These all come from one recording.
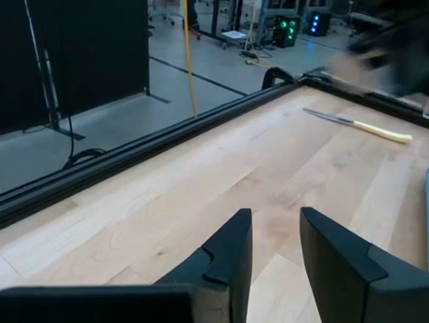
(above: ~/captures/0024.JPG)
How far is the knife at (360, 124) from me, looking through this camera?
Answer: 0.579 m
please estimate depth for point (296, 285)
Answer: 0.270 m
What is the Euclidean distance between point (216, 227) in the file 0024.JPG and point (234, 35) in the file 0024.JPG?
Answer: 4.316 m
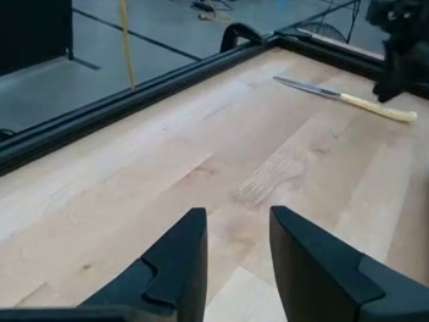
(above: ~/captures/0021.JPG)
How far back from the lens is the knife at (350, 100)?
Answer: 0.612 m
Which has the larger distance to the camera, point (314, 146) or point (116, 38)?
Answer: point (116, 38)
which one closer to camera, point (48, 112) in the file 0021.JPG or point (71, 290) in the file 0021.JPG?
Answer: point (71, 290) in the file 0021.JPG
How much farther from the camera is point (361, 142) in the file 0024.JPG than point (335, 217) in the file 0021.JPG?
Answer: 0.146 m
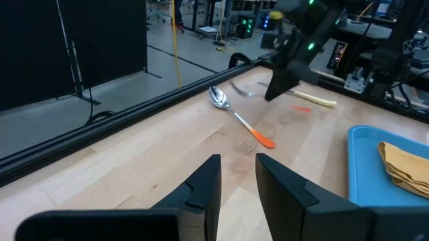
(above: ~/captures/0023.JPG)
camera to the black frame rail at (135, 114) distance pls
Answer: 0.391 m
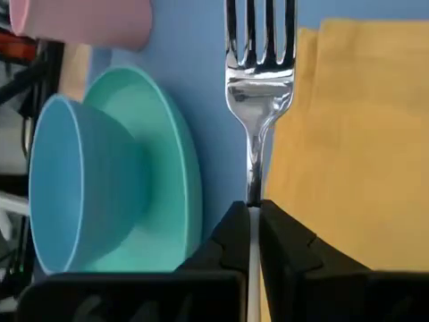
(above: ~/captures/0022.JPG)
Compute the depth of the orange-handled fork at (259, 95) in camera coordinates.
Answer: 0.107 m
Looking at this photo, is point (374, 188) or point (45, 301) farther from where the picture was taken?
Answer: point (374, 188)
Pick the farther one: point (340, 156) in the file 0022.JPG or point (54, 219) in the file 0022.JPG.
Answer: point (54, 219) in the file 0022.JPG
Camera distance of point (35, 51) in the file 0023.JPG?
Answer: 1.578 m
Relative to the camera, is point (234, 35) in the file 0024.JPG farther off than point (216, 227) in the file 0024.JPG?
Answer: yes
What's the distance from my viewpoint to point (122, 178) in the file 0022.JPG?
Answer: 0.225 m
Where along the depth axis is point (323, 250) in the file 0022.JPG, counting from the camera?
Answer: 0.066 m
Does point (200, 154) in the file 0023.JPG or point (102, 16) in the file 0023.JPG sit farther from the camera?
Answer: point (102, 16) in the file 0023.JPG
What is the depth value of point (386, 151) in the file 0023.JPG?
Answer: 0.401 m
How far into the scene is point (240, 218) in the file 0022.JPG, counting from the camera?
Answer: 0.088 m
